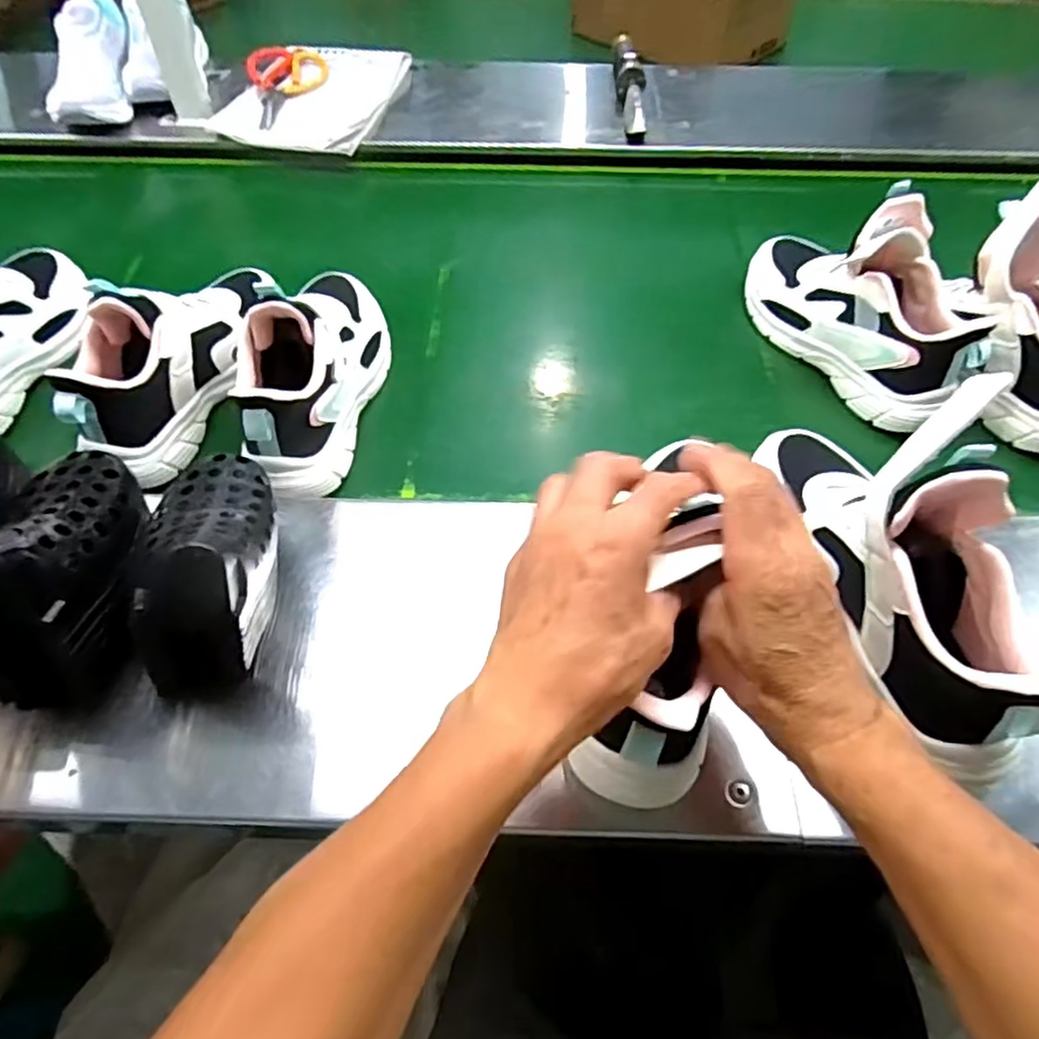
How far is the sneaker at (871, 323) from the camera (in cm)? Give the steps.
Edges: (784, 235), (904, 433)
Real size across the line of sight ≈ 21.4 cm
Size in pixels = √((904 - 784)² + (433 - 235)²) = 232 px
Focal length ≈ 680 px
Distance = focal length · real size / size in pixels = 680 · 21.4 / 232 = 62.7 cm
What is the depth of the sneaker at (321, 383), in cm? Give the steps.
Edges: (341, 271), (279, 494)
Real size across the line of sight ≈ 19.6 cm
Size in pixels = √((341 - 279)² + (494 - 271)²) = 231 px
Distance = focal length · real size / size in pixels = 680 · 19.6 / 231 = 57.7 cm
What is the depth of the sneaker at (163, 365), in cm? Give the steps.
Edges: (267, 272), (138, 484)
Real size across the line of sight ≈ 21.1 cm
Size in pixels = √((267 - 138)² + (484 - 272)²) = 248 px
Distance = focal length · real size / size in pixels = 680 · 21.1 / 248 = 57.9 cm
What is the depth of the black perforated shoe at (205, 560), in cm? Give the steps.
Edges: (214, 455), (203, 692)
Real size across the line of sight ≈ 14.8 cm
Size in pixels = √((214 - 203)² + (692 - 455)²) = 237 px
Distance = focal length · real size / size in pixels = 680 · 14.8 / 237 = 42.5 cm
